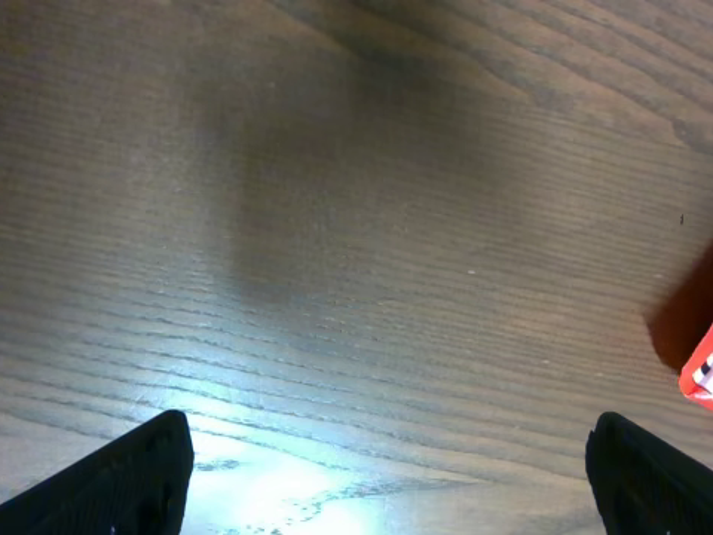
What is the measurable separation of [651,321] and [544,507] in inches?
4.23

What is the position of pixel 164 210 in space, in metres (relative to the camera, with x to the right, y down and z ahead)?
(-0.078, -0.023, 0.202)

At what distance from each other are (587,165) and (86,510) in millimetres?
234

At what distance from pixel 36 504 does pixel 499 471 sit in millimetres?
207

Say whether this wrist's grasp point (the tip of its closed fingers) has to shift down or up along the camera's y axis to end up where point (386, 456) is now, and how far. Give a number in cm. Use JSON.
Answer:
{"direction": "down", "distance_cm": 5.2}

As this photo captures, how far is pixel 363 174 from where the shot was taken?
21.3 cm

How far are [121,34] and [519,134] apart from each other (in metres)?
0.17

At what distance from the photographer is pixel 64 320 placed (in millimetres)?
198

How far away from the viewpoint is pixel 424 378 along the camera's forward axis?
0.22 meters

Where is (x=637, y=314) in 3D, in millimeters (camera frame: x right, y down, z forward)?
(142, 24, 234)

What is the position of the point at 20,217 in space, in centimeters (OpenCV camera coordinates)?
(-13.1, -1.9, 19.5)

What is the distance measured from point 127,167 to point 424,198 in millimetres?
124

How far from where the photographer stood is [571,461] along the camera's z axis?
231mm

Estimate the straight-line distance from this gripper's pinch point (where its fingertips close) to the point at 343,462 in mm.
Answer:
132

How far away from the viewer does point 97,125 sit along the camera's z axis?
19.7 cm

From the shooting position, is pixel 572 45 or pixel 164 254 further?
pixel 572 45

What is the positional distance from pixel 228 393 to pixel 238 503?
0.159 ft

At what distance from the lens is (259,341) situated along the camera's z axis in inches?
8.22

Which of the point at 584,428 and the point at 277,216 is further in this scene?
the point at 584,428

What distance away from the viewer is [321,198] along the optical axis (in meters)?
0.21

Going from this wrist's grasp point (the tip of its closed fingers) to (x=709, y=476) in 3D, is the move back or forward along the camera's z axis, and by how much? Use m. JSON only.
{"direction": "back", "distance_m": 0.031}

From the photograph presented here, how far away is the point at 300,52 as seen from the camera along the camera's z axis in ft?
0.68

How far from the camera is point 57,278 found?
0.20 m

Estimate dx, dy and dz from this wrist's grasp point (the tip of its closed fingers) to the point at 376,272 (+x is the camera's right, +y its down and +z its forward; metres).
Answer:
(0.004, -0.032, 0.120)
